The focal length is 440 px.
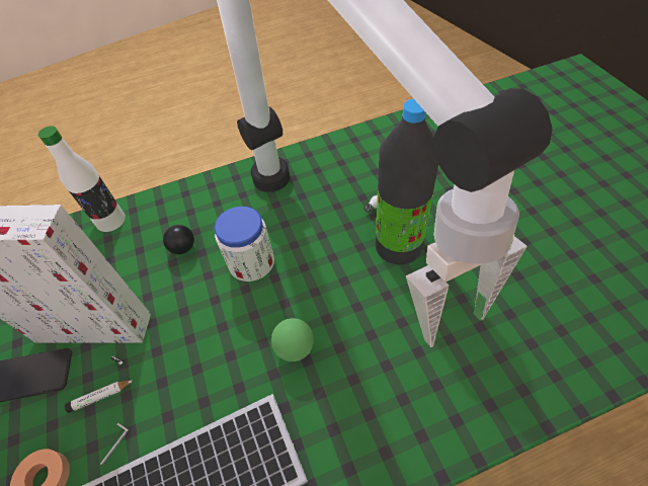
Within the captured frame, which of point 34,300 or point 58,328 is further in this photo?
point 58,328

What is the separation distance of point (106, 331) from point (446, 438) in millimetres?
547

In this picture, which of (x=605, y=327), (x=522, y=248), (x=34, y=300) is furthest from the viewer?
(x=605, y=327)

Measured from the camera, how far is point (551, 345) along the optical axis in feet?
2.29

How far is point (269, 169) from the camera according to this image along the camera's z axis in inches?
35.45

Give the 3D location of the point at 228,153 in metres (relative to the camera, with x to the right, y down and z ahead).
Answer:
(-0.513, -0.480, 2.372)

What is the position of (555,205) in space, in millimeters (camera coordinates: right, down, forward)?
(451, -74, 862)

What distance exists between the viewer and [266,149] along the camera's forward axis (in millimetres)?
858

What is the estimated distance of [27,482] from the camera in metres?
0.62

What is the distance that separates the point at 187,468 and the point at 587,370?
0.60m

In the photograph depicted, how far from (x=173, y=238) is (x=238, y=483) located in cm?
42.6

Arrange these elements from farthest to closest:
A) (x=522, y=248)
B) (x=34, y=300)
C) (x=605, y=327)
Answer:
(x=605, y=327) > (x=34, y=300) > (x=522, y=248)

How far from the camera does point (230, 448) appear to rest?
2.053 feet

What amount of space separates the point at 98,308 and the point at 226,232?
0.715 ft

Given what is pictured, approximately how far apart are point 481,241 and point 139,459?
55.6 cm

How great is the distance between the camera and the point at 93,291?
24.00 inches

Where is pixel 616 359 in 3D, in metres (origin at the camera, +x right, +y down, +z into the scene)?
(0.446, 0.179, 0.676)

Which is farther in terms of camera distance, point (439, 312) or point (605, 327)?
point (605, 327)

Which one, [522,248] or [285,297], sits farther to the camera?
[285,297]

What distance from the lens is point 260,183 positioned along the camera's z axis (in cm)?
91.4

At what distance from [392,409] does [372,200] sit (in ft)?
1.29

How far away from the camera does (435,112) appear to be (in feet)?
1.18

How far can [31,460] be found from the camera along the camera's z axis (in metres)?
0.63
